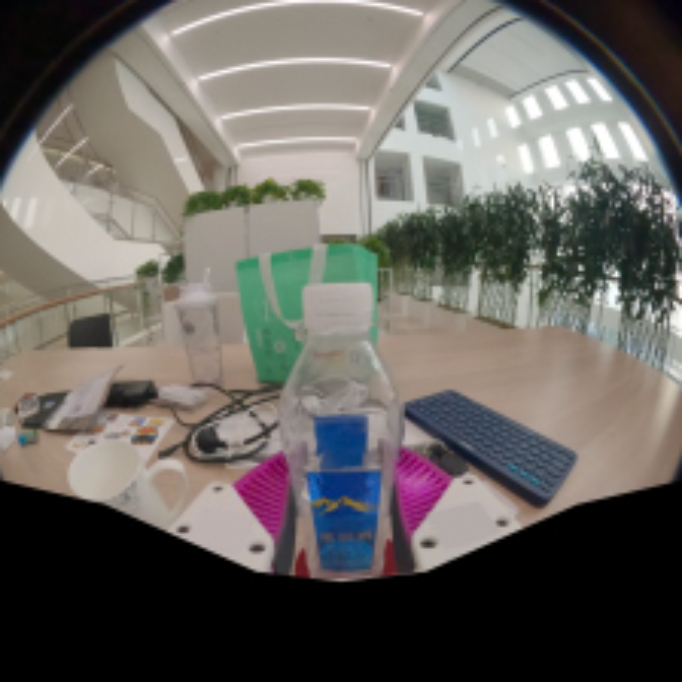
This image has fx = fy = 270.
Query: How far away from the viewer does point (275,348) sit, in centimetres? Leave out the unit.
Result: 54.7
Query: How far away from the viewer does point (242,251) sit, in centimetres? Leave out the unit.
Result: 263.1
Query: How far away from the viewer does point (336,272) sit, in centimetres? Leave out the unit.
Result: 49.1
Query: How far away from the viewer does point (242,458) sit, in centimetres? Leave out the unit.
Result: 30.2
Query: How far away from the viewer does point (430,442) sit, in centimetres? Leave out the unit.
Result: 32.5
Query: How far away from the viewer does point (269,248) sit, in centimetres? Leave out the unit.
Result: 268.2
